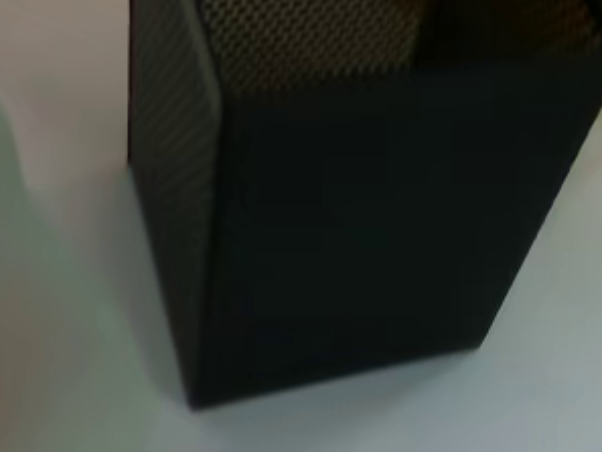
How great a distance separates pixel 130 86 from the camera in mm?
273

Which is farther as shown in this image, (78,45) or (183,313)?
(78,45)

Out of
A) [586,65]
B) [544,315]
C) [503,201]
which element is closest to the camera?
[586,65]

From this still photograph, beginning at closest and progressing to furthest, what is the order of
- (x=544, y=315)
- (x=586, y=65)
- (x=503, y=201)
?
(x=586, y=65) < (x=503, y=201) < (x=544, y=315)

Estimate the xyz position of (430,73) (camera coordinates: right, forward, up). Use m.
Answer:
(0.020, 0.192, 0.024)

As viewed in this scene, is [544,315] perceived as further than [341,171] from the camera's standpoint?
Yes

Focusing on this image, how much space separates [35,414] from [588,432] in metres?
0.130

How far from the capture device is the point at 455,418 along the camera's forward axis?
0.283m

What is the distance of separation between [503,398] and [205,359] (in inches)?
2.97

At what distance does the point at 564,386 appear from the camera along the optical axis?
0.291 meters

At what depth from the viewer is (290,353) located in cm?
26.4

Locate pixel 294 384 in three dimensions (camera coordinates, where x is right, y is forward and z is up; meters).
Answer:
(-0.001, 0.279, -0.035)

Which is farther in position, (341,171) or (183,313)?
(183,313)

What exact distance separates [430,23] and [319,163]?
94 mm

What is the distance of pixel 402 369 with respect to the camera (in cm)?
28.8

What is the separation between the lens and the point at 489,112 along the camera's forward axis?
20.5 cm

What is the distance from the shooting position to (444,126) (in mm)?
205

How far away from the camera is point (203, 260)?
0.223 m

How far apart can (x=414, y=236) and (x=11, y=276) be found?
0.076 meters

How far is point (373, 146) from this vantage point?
0.205 m

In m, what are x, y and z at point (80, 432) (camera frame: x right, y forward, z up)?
(-0.038, 0.217, -0.035)

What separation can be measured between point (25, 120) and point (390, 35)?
94mm

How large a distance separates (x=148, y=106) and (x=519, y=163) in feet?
0.262
